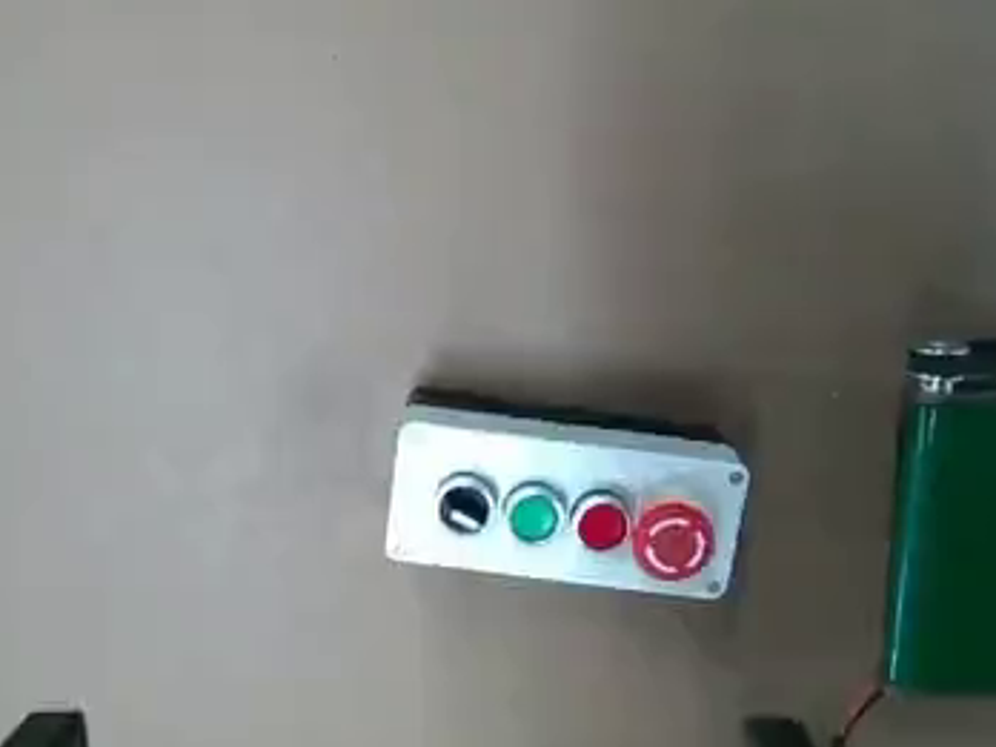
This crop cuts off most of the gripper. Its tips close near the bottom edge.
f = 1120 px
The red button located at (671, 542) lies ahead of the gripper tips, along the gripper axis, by 359 mm.
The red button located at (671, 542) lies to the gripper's right.
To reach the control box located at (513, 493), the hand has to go right.
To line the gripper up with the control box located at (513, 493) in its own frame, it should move 17 mm right and 53 mm down.
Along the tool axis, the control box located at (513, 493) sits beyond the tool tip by 369 mm.
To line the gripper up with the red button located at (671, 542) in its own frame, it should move 90 mm right and 74 mm down.
